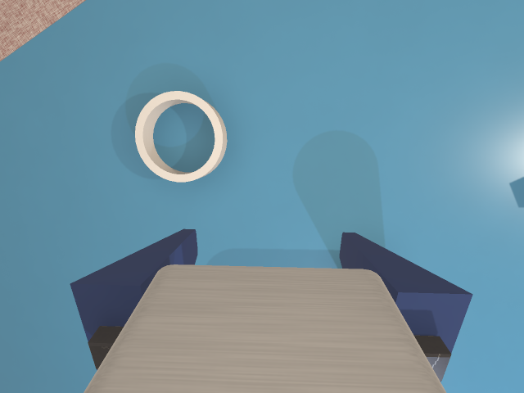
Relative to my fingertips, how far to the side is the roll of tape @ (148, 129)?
left by 13.1 cm
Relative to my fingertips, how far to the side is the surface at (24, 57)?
left by 27.1 cm
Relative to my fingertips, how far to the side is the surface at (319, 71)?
right by 5.1 cm
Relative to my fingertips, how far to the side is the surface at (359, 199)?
right by 10.1 cm
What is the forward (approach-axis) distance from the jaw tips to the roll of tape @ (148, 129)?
19.6 cm
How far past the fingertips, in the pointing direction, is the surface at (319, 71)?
21.5 cm
